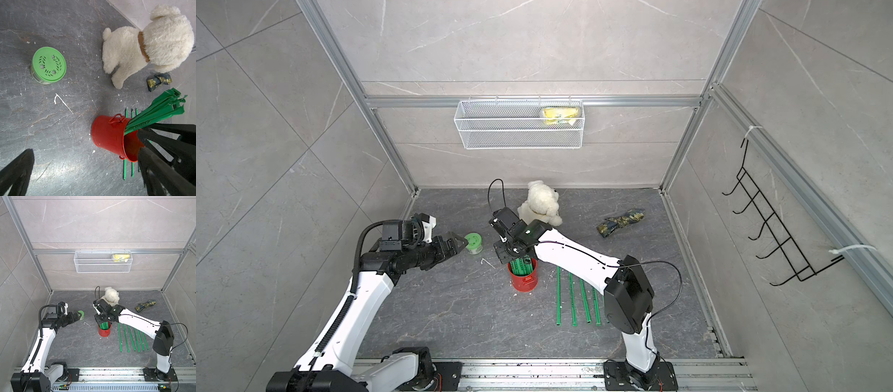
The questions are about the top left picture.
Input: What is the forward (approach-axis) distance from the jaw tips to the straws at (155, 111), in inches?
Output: 4.1 in from the fingertips.
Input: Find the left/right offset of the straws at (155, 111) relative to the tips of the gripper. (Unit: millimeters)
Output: Close to 127 mm to the right.
